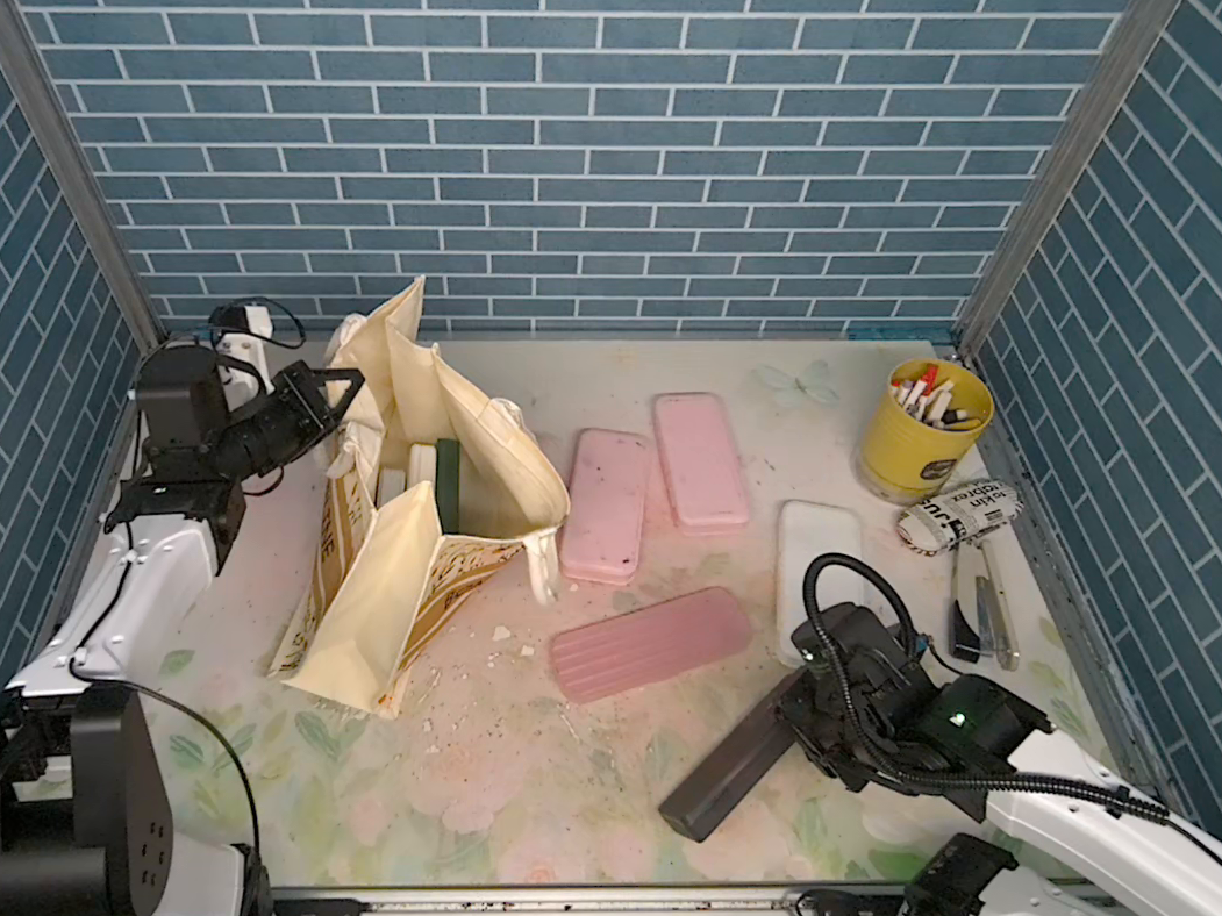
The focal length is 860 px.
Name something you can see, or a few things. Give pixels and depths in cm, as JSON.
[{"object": "yellow pen cup", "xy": [929, 414], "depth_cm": 101.6}]
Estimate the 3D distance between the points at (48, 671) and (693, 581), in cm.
69.2
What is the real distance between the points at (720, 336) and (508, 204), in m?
0.388
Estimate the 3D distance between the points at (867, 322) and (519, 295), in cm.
52.1
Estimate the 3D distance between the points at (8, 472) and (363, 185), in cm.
52.3
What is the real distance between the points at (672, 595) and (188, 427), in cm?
57.0
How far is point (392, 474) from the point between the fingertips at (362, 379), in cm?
16.7
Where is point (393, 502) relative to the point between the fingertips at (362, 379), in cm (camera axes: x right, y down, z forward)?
5.1, 10.7, -12.9
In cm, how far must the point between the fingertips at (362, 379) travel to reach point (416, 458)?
17.6
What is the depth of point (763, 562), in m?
1.004
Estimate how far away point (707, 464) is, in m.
1.073
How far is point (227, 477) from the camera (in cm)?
67.3
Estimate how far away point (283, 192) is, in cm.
108.4
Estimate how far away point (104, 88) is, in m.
0.971
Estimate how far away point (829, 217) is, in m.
1.116
